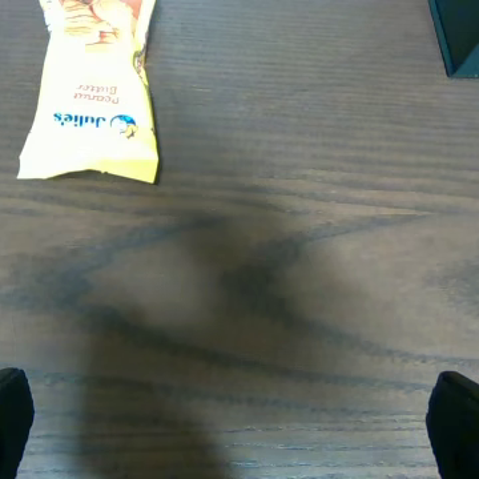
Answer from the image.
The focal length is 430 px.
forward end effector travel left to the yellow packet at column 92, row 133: 5.4 inches
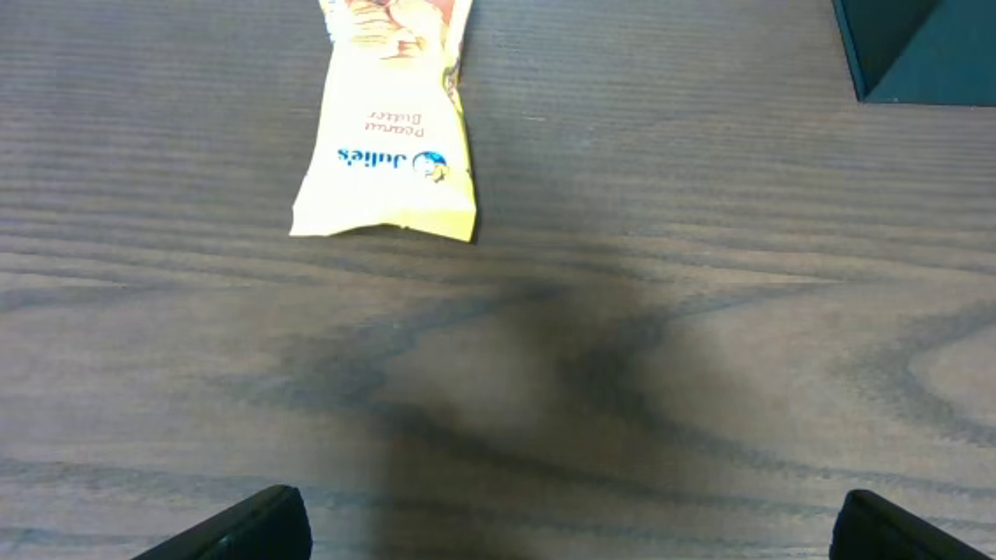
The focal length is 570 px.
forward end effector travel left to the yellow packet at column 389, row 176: 5.4 inches
